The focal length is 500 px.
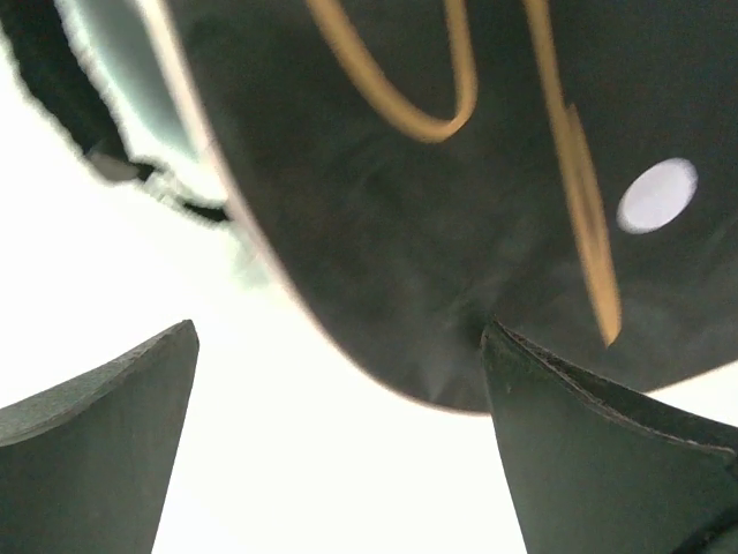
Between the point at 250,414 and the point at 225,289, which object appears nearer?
the point at 225,289

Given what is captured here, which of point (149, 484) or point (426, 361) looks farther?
point (426, 361)

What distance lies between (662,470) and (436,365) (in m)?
0.096

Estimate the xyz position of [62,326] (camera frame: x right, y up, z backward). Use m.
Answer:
(-0.102, -0.016, -0.159)

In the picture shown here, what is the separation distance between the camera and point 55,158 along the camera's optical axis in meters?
0.134

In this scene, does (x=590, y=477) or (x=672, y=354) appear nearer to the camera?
(x=590, y=477)

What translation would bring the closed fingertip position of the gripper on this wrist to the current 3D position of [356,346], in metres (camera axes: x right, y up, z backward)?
(0.006, -0.004, 0.000)

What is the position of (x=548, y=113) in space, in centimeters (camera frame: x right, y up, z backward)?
(4.7, 4.3, -13.3)

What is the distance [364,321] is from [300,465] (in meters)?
0.095

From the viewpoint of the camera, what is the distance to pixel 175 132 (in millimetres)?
135

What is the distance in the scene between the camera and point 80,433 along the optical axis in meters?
0.079

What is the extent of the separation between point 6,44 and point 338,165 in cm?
8.9

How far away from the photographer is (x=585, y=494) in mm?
88

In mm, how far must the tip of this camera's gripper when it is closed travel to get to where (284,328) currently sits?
32

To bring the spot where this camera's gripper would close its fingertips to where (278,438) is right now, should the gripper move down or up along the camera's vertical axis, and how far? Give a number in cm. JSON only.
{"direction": "down", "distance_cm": 4.8}

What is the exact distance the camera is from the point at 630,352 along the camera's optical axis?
172mm

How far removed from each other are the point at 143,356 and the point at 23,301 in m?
0.074

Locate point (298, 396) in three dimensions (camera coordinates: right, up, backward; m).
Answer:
(-0.027, -0.046, -0.189)

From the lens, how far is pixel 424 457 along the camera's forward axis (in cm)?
21.8

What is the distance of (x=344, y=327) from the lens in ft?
0.475

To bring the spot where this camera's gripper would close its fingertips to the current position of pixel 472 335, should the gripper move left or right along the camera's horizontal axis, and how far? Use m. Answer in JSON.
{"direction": "right", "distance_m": 0.042}

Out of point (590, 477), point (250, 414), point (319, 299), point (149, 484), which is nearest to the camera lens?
point (590, 477)

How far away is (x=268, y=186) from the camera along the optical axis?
4.70 inches

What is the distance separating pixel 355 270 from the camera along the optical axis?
0.454ft

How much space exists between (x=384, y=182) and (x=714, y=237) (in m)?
0.106

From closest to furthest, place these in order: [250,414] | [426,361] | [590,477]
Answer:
[590,477] < [426,361] < [250,414]
